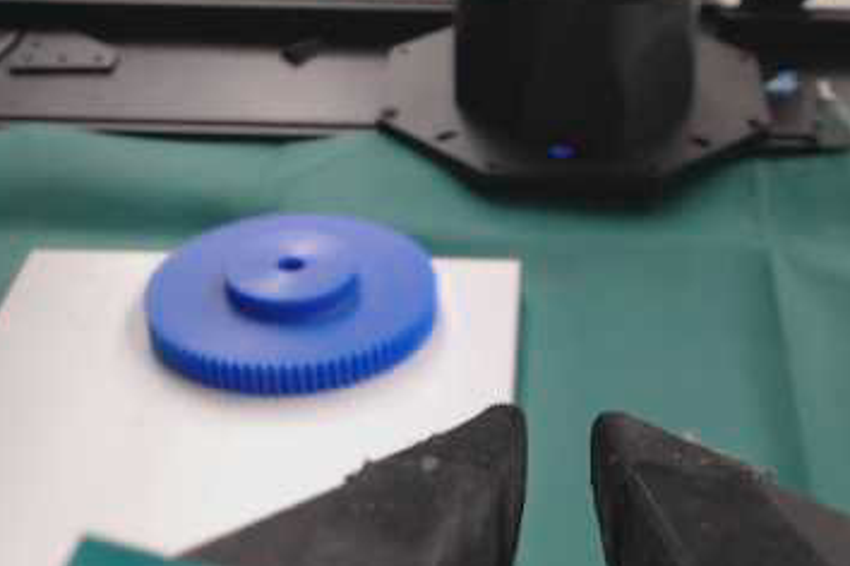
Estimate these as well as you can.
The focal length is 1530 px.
the small gear distance from viewpoint:
56.2 centimetres
the small gear width:
10.8 centimetres
